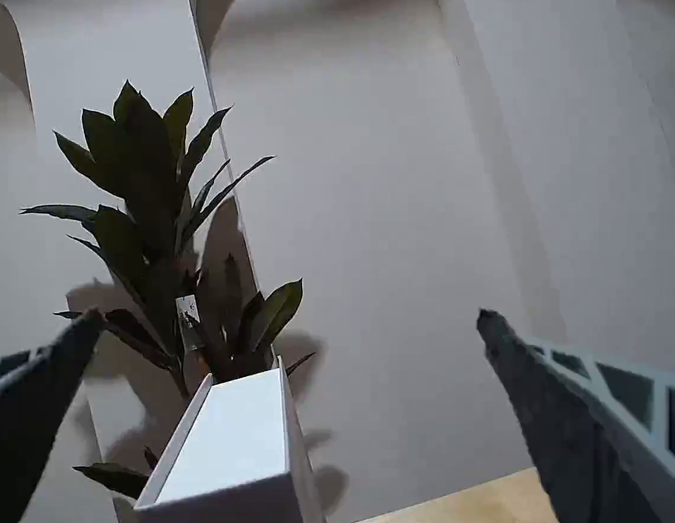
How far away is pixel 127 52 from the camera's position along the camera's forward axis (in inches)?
59.10

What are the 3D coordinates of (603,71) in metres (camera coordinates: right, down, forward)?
(0.810, -0.560, 1.677)

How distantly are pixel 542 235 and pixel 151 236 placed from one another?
106.2 centimetres

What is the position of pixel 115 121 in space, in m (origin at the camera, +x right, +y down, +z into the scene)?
(-0.472, -0.290, 1.167)

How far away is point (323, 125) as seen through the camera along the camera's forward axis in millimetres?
1764

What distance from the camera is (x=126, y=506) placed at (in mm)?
1546

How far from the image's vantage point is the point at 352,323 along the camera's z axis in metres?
1.767

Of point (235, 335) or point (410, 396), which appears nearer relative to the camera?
point (235, 335)

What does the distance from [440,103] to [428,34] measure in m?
0.238

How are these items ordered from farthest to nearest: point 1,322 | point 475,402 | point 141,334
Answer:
point 475,402 → point 1,322 → point 141,334

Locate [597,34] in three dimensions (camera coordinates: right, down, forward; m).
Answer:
(0.802, -0.676, 1.679)

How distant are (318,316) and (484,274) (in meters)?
0.526

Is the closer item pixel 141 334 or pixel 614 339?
pixel 141 334

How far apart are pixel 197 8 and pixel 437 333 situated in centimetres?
126.4

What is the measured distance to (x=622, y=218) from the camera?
1.674m

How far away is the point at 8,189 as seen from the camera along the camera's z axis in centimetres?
162.1

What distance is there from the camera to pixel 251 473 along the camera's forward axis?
0.150 metres

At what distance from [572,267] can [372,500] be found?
2.923 feet

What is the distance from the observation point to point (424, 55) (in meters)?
1.805

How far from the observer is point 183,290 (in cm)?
147.7

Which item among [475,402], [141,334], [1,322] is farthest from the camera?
[475,402]

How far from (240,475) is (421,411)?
170.3cm

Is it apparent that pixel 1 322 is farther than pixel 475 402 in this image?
No
